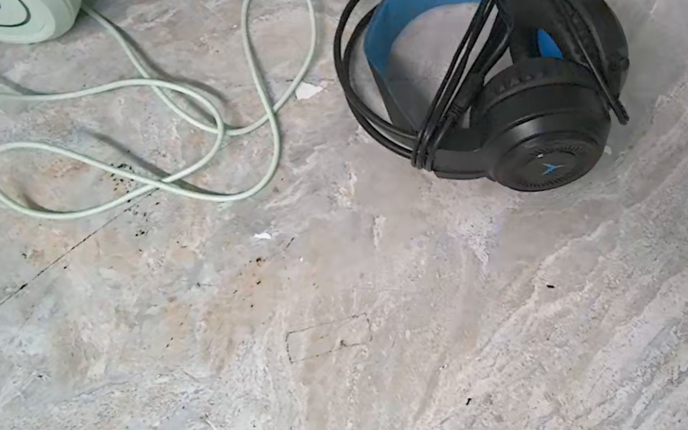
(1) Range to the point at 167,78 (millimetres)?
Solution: 468 mm.
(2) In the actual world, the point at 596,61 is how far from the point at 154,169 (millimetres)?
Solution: 325 mm.
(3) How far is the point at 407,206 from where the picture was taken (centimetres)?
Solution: 41.8 cm.
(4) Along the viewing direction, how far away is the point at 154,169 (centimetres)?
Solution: 44.7 cm.
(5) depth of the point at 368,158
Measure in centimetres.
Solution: 43.2 cm.
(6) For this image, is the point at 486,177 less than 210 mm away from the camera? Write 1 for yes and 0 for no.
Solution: 0
